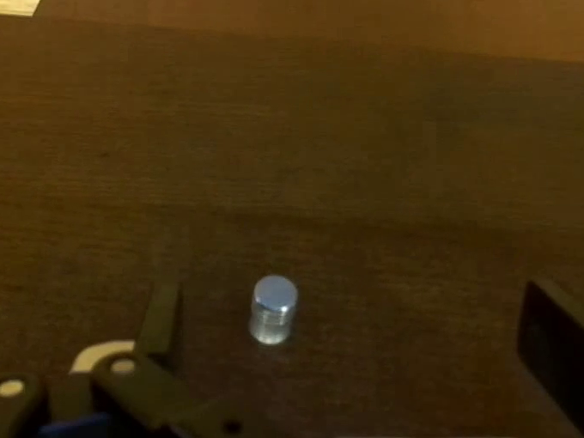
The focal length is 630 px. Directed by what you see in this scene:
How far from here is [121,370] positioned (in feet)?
0.364

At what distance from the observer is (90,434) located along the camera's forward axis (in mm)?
110

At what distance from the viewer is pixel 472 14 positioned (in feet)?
1.970

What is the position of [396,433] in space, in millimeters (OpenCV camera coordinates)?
(38, 79, 235)

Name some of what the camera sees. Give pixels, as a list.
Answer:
- silvery knob (273, 310)

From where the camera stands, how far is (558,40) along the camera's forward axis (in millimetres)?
584

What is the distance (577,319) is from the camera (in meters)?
0.141

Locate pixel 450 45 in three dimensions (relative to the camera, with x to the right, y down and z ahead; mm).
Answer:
(133, -147, 552)

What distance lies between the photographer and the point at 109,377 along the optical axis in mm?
109

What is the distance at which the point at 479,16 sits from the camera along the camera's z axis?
1.966ft

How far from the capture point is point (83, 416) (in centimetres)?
11.0
